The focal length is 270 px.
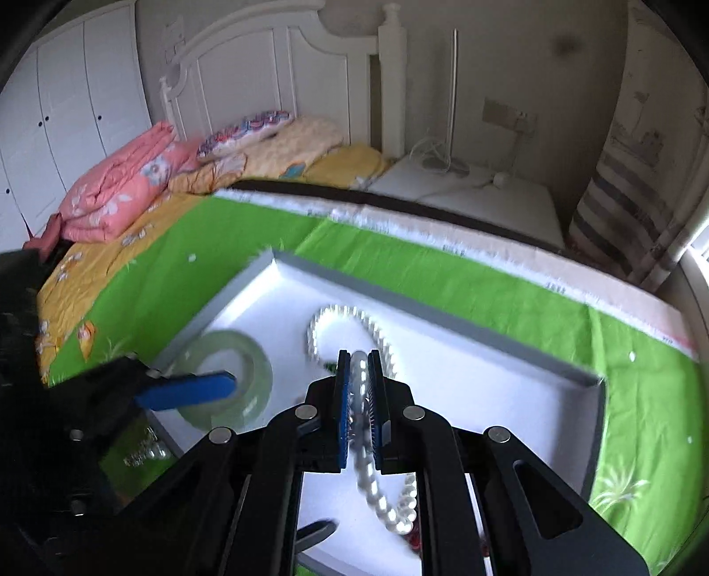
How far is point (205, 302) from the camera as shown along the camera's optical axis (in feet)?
0.744

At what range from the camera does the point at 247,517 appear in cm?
3.9

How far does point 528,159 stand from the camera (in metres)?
0.683

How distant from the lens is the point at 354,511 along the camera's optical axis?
0.392 feet

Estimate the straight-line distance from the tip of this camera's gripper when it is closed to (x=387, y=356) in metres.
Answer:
0.059

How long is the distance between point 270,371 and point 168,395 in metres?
0.073

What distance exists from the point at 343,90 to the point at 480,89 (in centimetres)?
46.9

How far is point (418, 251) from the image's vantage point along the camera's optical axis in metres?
0.268

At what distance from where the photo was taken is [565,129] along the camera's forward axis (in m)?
0.541

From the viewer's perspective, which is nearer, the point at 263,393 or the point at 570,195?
the point at 263,393

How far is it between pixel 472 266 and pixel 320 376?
0.178m

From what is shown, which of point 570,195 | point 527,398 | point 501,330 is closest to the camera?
point 527,398

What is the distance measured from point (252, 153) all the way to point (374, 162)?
389mm

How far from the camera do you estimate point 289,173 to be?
28.97 inches

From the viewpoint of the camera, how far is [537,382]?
16.1 cm

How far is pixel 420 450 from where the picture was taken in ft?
0.210

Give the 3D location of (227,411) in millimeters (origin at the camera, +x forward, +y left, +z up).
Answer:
(154, 85, -77)

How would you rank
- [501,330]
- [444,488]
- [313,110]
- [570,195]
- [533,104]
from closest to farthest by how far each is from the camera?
[444,488], [501,330], [533,104], [570,195], [313,110]

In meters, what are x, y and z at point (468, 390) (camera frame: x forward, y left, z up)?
(0.166, -0.075, -0.065)

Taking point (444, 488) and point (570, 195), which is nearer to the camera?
point (444, 488)

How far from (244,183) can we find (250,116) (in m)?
0.874

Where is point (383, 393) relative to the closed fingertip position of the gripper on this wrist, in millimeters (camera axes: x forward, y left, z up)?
(-41, -8, 3)

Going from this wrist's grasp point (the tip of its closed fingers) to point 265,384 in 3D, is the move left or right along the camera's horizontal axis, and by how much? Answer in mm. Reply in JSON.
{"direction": "left", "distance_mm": 62}

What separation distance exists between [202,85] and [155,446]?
1573 millimetres

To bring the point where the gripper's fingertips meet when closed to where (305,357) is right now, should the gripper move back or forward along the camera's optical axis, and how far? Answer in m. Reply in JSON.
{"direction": "forward", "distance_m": 0.057}

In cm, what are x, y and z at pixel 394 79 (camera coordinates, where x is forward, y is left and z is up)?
(67.1, -12.0, 68.6)

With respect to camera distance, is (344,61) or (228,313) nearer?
(228,313)
